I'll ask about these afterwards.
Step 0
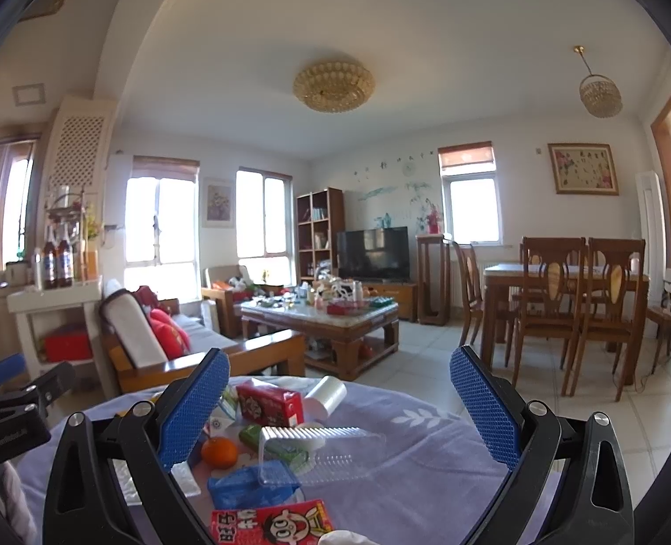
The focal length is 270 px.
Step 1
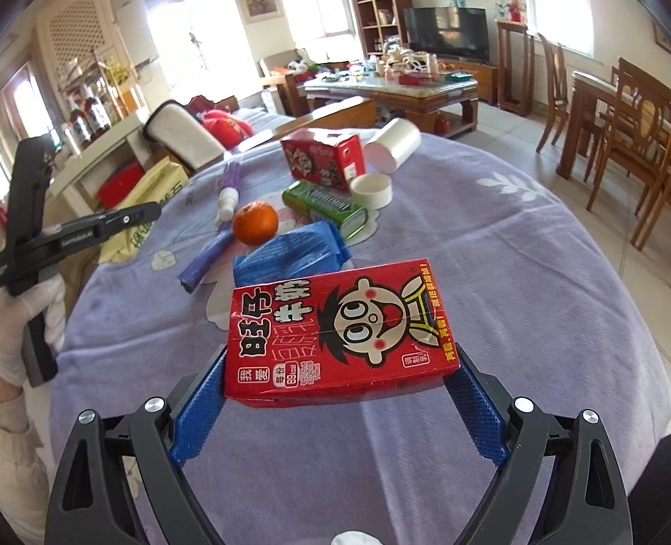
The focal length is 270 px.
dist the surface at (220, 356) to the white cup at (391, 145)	0.23 metres
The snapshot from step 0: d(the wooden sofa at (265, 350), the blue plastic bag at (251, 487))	0.94 metres
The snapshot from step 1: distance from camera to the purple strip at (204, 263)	0.21 metres
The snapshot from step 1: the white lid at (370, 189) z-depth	0.22 metres
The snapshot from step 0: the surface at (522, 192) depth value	2.73 metres
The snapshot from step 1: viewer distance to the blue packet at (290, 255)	0.18 metres
